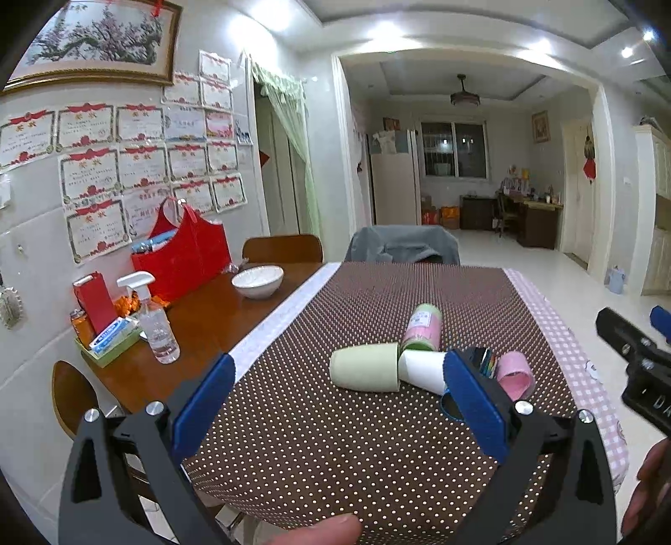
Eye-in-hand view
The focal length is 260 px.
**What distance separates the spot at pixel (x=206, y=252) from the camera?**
37.1 inches

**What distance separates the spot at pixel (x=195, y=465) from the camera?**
9.9 inches

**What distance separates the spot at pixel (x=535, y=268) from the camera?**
96.7 inches

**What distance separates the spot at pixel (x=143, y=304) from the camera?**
17.3 inches

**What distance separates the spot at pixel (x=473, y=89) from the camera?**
117.9 inches

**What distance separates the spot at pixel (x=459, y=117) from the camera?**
150.6 inches

